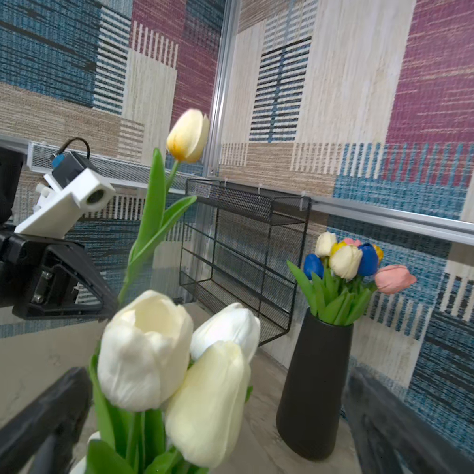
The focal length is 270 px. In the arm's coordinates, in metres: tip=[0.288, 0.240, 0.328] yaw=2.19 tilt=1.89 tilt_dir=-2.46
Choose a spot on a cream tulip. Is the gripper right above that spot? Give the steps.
Cream tulip: pixel (143, 358)
Where the gripper would land: (203, 446)
Error right in the picture ≈ -0.026 m
Error up in the picture ≈ -0.001 m
Picture right, in the arm's axes = (cos(yaw), sin(yaw)) = (cos(2.19), sin(2.19)) = (-0.580, 0.814)
Picture up, in the arm's axes = (-sin(yaw), cos(yaw)) = (-0.814, -0.580)
Move = error right * picture right + error up * picture up = -0.026 * (-0.580, 0.814) + (-0.001) * (-0.814, -0.580) = (0.016, -0.021) m
New position = tip + move = (0.288, 0.240) + (0.016, -0.021) = (0.304, 0.219) m
Length of the move = sqrt(0.016^2 + (-0.021)^2) = 0.026 m
Lined up (within 0.02 m)? 0.026 >= 0.02, so no
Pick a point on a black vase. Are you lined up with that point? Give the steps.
Black vase: pixel (317, 372)
Where the gripper would land: (203, 446)
Error right in the picture ≈ 0.189 m
Error up in the picture ≈ 0.293 m
Picture right, in the arm's axes = (cos(yaw), sin(yaw)) = (cos(2.19), sin(2.19)) = (-0.580, 0.814)
Picture up, in the arm's axes = (-sin(yaw), cos(yaw)) = (-0.814, -0.580)
Move = error right * picture right + error up * picture up = 0.189 * (-0.580, 0.814) + 0.293 * (-0.814, -0.580) = (-0.348, -0.016) m
New position = tip + move = (0.288, 0.240) + (-0.348, -0.016) = (-0.060, 0.224) m
Length of the move = sqrt((-0.348)^2 + (-0.016)^2) = 0.348 m
Lined up (within 0.02 m)? 0.348 >= 0.02, so no
